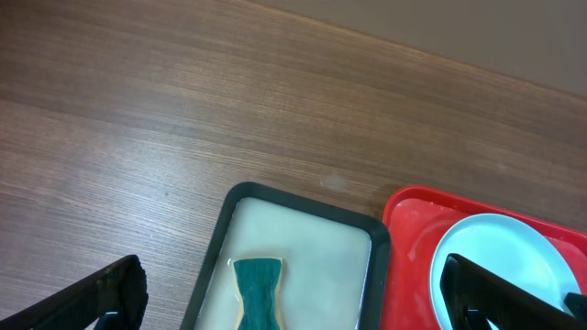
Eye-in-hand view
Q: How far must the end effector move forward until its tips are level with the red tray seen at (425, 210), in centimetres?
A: 24.6 centimetres
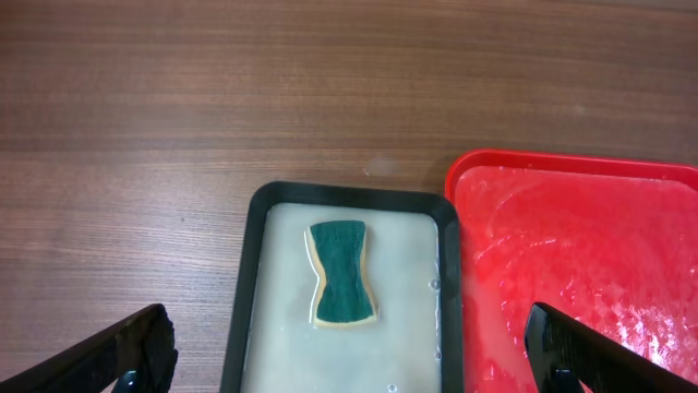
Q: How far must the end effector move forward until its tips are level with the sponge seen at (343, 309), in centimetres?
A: 15.4 centimetres
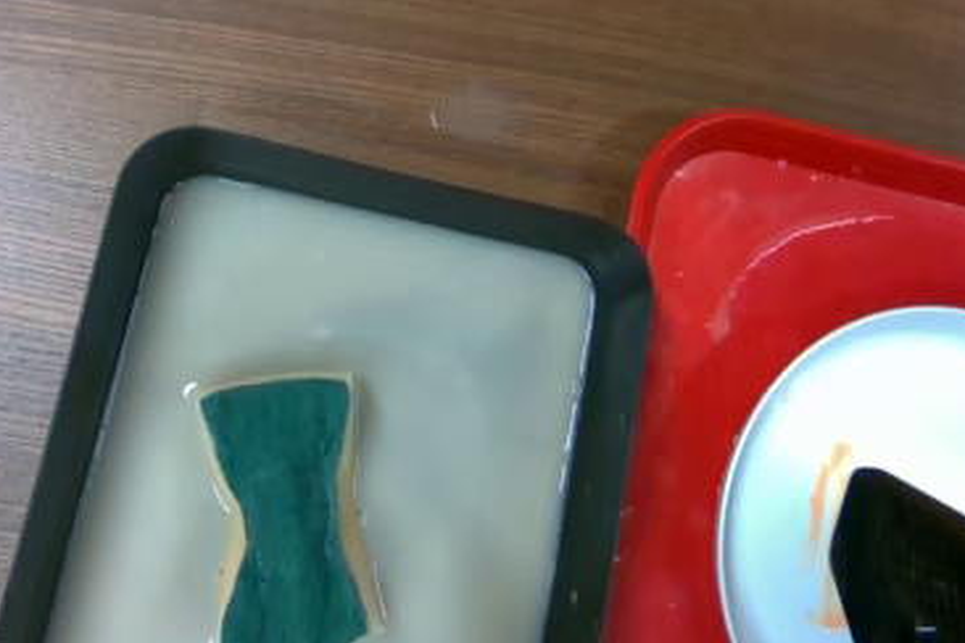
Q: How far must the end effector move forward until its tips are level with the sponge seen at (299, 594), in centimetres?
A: 12.5 centimetres
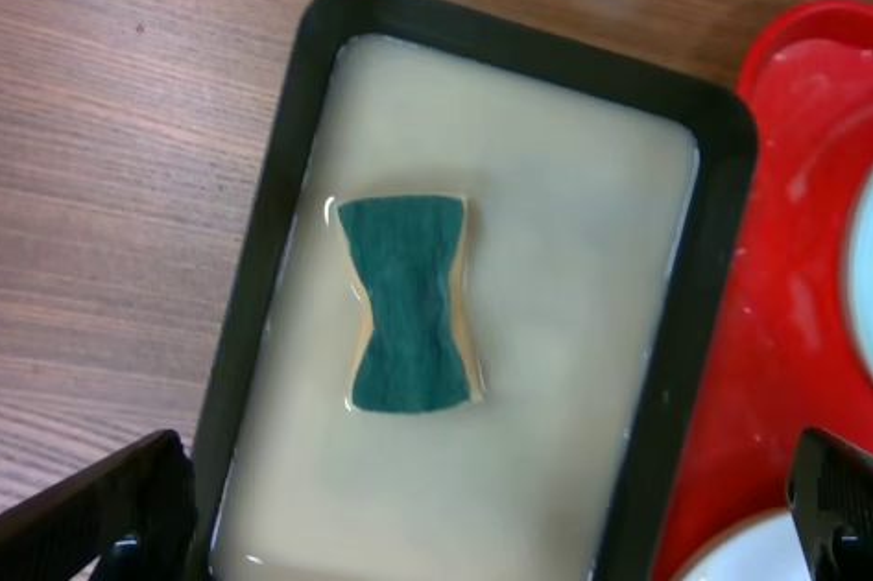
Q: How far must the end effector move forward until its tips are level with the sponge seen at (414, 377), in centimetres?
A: 12.1 centimetres
